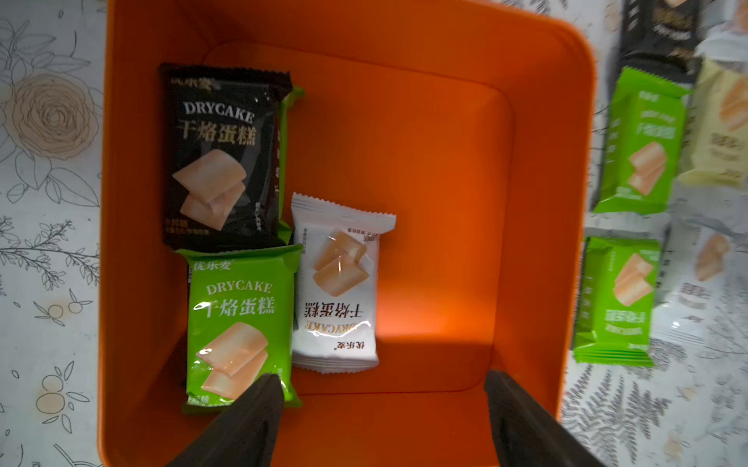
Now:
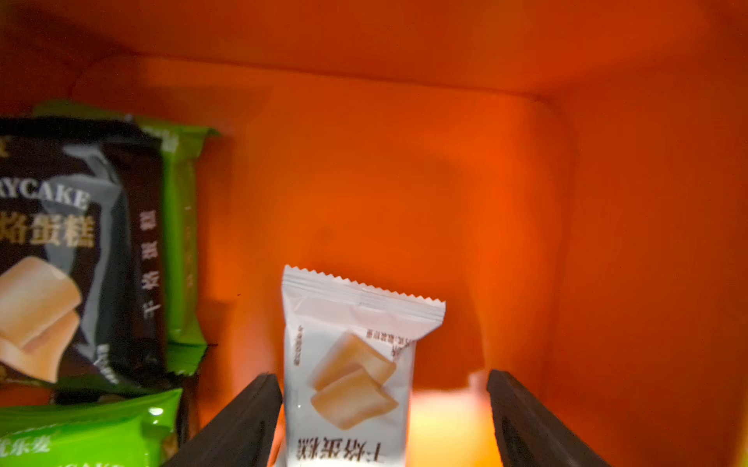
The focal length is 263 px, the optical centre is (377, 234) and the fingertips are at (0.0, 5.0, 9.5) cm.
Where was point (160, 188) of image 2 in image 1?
[280, 120]
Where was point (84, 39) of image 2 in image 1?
[228, 28]
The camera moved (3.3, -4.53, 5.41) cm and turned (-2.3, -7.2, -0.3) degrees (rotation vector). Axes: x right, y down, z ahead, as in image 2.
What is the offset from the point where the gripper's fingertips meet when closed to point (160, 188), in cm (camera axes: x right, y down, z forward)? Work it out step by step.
Match in image 1: (280, 120)
Lens distortion: small
Corrected for the turn = (280, 120) rotated by (2.3, 7.2, 0.3) degrees = (315, 111)
Disparity in x = 315 - 160 = 155 px
Pixels from centre = 315 - 377 = -62 px
Depth = (focal length * move right - pixels from centre * move ahead) / disparity = (263 * 3.3 - (-62) * 5.41) / 155 = (867.9 - (-335.42)) / 155 = 1203.32 / 155 = 7.8 cm
Right of the camera = (x - centre x) * depth / focal length = (160 - 377) * 7.8 / 263 = -6.4 cm
Down from the camera = (y - centre y) * depth / focal length = (188 - 234) * 7.8 / 263 = -1.4 cm
From the fingertips = (right, down, depth) - fingertips = (-6.4, -1.4, 7.8) - (0.0, 5.0, 9.5) = (-6.4, -6.4, -1.7) cm
Would the fingertips close on that exact spot? no
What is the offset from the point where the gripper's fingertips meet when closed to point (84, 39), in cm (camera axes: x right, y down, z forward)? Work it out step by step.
Match in image 1: (228, 28)
Lens distortion: small
Corrected for the turn = (228, 28) rotated by (2.3, 7.2, 0.3) degrees = (266, 23)
Disparity in x = 266 - 84 = 182 px
Pixels from centre = 266 - 377 = -111 px
Depth = (focal length * move right - pixels from centre * move ahead) / disparity = (263 * 3.3 - (-111) * 5.41) / 182 = (867.9 - (-600.51)) / 182 = 1468.41 / 182 = 8.1 cm
Right of the camera: about -9.0 cm
Down from the camera: about -5.6 cm
From the fingertips = (right, down, depth) - fingertips = (-9.0, -5.6, 8.1) - (0.0, 5.0, 9.5) = (-9.0, -10.6, -1.4) cm
Would the fingertips close on that exact spot? no
